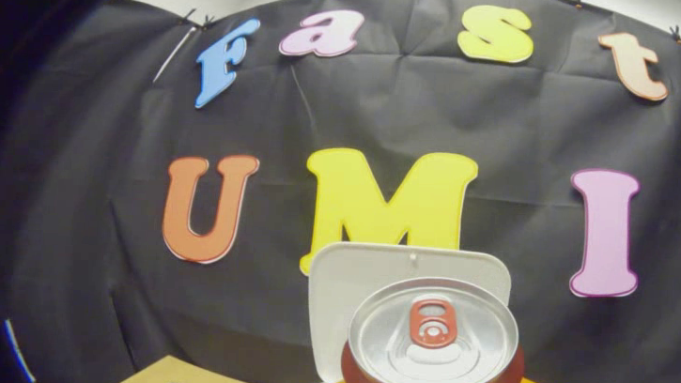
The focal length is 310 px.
From the camera, how far is the spot at column 283, row 142? Tell me briefly.
Approximately 0.684 m.
In this picture, how far from the camera is the spot at column 350, row 112? Tell me briefly.
0.647 m, roughly.
How far away does the spot at column 656, row 109 sit from the point where this was shot? Answer in a sentence.
It's roughly 0.394 m from the lens.
How far does the spot at column 231, row 238 lie from the point of view of this shot? Answer in a sentence.
Its depth is about 0.673 m.
Next, the distance between the spot at column 656, row 109 and the spot at column 283, row 142. Answer in a sentence.
It's about 0.903 m.
What is the distance between the spot at column 665, row 324 and the spot at column 668, row 264, measured point to point? Answer in a sentence.
It's about 0.172 m.
What is the Euclidean distance between the spot at column 231, row 238 and the spot at column 533, row 351? Answer in a sentence.
They're about 0.725 m apart.
